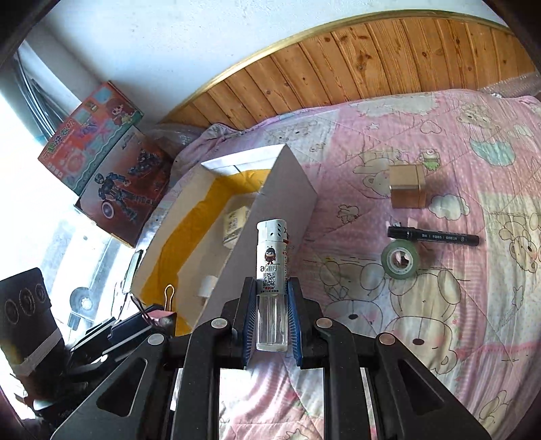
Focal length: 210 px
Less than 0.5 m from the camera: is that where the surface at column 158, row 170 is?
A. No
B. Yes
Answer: A
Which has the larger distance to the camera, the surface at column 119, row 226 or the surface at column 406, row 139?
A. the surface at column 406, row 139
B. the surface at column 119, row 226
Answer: B
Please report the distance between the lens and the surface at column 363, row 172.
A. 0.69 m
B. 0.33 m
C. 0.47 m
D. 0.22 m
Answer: B
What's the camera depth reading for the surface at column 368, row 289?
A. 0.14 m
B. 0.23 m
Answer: B
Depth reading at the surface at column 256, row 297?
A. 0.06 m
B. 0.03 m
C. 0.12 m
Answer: C
